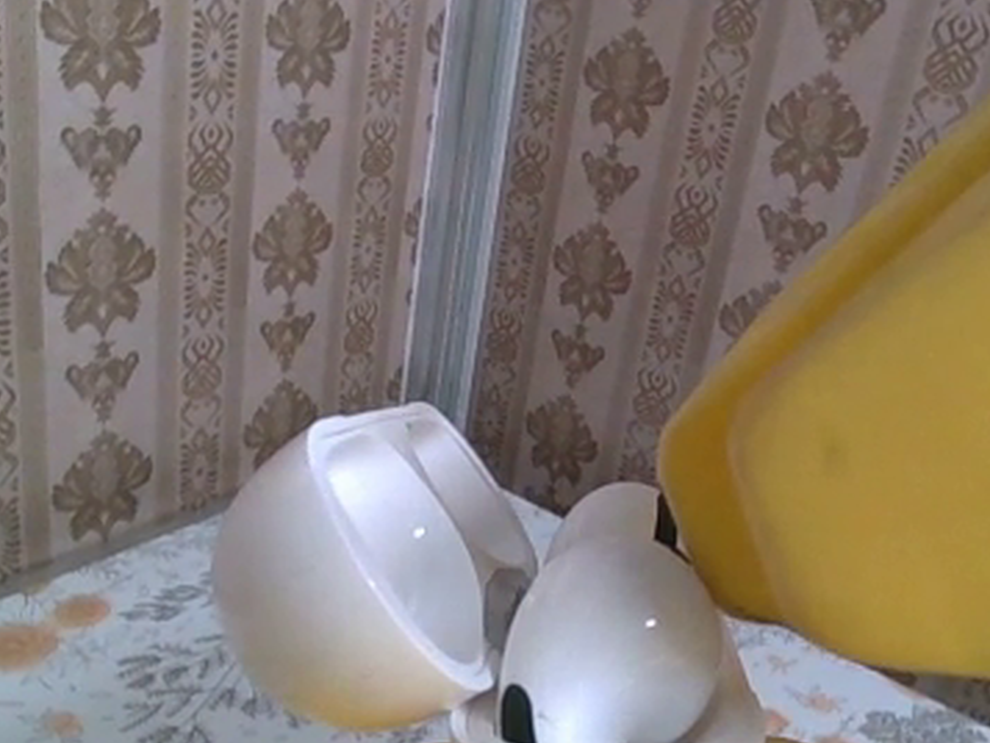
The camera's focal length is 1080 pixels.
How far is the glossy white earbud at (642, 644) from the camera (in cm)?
7.6
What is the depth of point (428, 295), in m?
0.846
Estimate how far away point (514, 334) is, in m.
0.845
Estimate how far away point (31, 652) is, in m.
0.546
